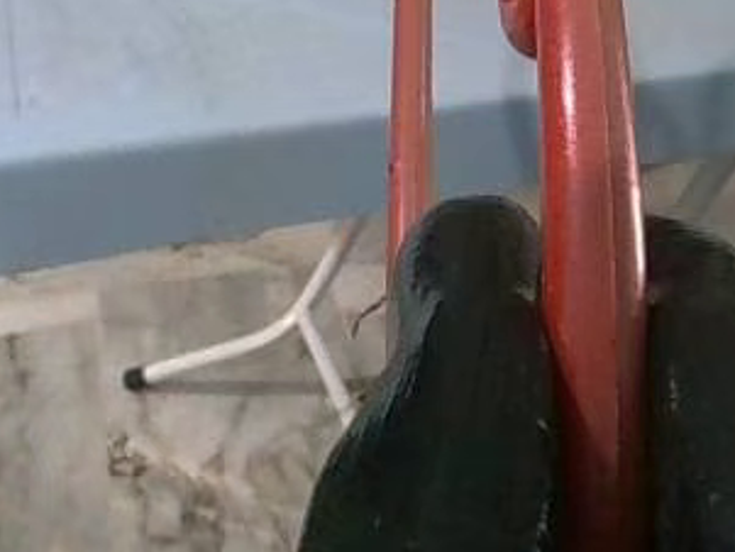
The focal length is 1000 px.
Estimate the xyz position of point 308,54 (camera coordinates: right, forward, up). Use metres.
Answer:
(-0.019, 0.342, 0.076)

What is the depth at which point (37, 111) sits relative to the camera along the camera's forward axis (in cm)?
30.4

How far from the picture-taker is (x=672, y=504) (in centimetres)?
6.1

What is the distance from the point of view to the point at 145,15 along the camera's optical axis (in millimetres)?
367

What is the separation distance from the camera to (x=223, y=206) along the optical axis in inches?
11.88

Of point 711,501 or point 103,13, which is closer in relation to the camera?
point 711,501

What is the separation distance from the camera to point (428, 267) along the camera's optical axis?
0.267ft

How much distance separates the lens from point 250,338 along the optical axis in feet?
3.754

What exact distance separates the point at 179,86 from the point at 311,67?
43 millimetres

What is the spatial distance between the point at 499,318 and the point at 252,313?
1239 mm

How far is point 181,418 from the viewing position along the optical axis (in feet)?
3.795

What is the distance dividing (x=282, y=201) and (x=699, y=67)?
6.12 inches

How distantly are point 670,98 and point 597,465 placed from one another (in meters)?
0.290

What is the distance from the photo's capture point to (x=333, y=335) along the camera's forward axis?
4.187 ft

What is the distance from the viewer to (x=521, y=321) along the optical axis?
2.82 inches

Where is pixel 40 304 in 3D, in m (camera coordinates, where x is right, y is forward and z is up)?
(-0.399, 1.301, -0.032)

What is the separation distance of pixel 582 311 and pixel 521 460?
0.015 meters

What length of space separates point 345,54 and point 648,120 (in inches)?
4.24

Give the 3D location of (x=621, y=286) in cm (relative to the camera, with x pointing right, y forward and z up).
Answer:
(1.9, 7.2, -0.1)
